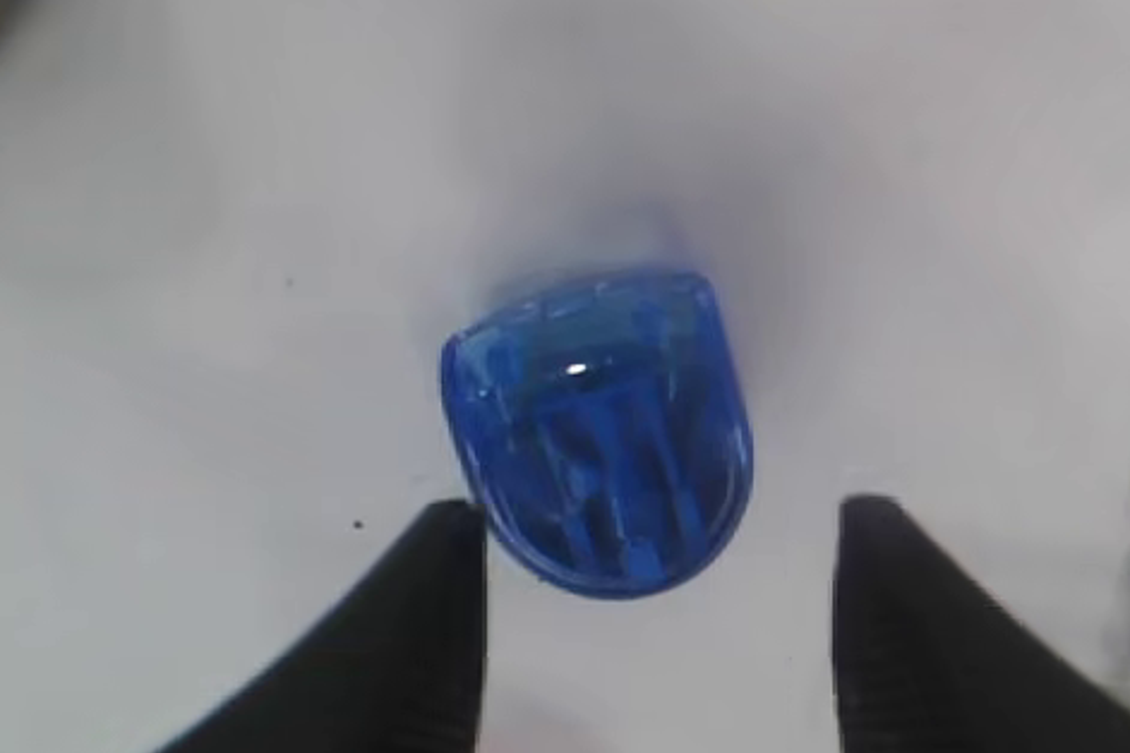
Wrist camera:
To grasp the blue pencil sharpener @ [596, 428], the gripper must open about 1.4 in.
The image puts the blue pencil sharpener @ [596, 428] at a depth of 5.7 in.
